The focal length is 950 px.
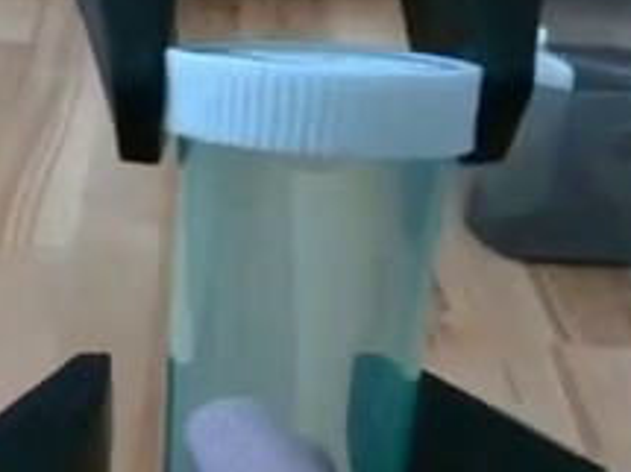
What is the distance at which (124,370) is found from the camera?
0.33 meters

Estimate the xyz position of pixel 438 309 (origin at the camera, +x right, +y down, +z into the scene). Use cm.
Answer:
(4.5, 2.8, 37.4)

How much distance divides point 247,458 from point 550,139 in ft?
0.95

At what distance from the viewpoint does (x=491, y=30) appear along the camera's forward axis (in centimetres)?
11.0

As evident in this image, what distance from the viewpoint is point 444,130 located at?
8.4 centimetres

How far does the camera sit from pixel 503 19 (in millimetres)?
110

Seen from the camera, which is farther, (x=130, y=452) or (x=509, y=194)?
(x=509, y=194)

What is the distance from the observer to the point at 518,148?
36.8 centimetres

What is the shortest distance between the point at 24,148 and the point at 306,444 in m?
0.37

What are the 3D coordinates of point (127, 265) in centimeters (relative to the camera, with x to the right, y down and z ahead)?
(-7.6, 1.2, 37.4)

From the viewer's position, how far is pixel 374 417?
92 mm

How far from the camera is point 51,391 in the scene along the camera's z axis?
9.0 cm

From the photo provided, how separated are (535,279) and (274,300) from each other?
32.0cm

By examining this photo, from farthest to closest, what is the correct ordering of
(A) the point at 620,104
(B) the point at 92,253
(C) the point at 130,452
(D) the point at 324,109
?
1. (B) the point at 92,253
2. (A) the point at 620,104
3. (C) the point at 130,452
4. (D) the point at 324,109

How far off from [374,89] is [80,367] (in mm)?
44

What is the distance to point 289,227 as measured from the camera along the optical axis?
0.08 metres

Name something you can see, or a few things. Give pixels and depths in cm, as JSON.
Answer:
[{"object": "held bottle", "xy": [303, 420], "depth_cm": 9.0}]

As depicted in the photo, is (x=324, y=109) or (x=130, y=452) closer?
(x=324, y=109)
